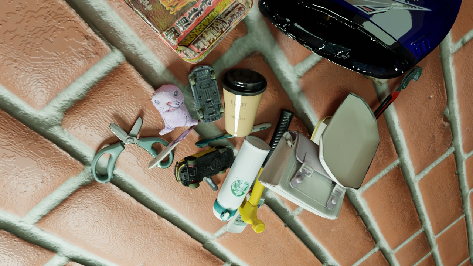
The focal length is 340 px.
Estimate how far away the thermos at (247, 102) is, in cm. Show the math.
Edges: (244, 68), (244, 137)
Physical span parallel to the image plane ~ 14.3 cm
Span in the image = 137 - 68 = 69 px
Depth = focal length * physical span / span in the image = 340 * 14.3 / 69 = 70.5 cm
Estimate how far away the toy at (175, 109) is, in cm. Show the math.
Edges: (166, 84), (179, 127)
Physical span parallel to the image plane ~ 8.9 cm
Span in the image = sqrt((179 - 166)**2 + (127 - 84)**2) = 45 px
Depth = focal length * physical span / span in the image = 340 * 8.9 / 45 = 67.2 cm
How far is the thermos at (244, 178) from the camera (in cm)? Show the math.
Edges: (260, 138), (219, 220)
Physical span parallel to the image plane ~ 22.3 cm
Span in the image = sqrt((260 - 219)**2 + (220 - 138)**2) = 92 px
Depth = focal length * physical span / span in the image = 340 * 22.3 / 92 = 82.4 cm
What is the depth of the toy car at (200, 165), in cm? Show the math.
Edges: (174, 166), (230, 166)
Physical span parallel to the image plane ~ 12.8 cm
Span in the image = 230 - 174 = 56 px
Depth = focal length * physical span / span in the image = 340 * 12.8 / 56 = 77.7 cm
